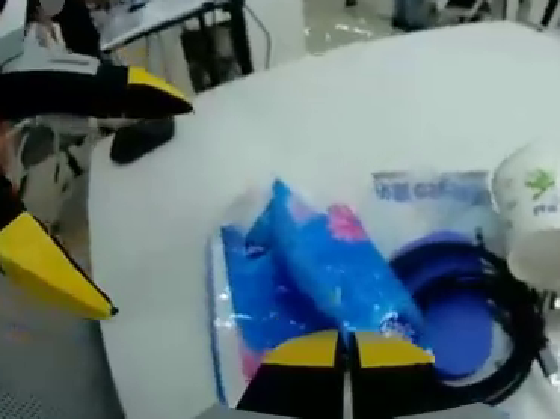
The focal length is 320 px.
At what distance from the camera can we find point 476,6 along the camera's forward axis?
1885 millimetres

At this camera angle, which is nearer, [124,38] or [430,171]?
[430,171]

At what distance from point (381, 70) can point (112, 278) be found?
0.463 m

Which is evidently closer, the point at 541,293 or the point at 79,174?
the point at 541,293

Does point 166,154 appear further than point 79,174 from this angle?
No

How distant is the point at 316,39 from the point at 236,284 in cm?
336.6

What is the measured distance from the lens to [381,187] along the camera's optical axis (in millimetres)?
251

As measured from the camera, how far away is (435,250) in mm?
194

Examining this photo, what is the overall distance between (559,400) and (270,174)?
30.4 cm

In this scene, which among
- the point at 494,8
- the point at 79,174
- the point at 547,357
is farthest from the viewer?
the point at 494,8

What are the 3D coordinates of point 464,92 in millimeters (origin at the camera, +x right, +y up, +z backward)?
(254, 167, -376)

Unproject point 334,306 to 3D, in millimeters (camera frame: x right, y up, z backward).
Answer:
(24, -45, -141)

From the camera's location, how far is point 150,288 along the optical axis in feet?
0.786

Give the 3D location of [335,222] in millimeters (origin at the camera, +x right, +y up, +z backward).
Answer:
(34, -8, -194)

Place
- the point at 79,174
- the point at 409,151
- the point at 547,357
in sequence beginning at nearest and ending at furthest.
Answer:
the point at 547,357, the point at 409,151, the point at 79,174

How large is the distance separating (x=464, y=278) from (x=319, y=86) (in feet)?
1.149

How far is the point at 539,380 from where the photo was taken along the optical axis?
0.124 m

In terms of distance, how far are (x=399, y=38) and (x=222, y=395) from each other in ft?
2.246

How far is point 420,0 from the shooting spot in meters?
2.526

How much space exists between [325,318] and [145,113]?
15.6cm

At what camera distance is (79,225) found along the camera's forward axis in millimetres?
1344

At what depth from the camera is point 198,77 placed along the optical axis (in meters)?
1.748

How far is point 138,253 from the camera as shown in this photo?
26.8 centimetres
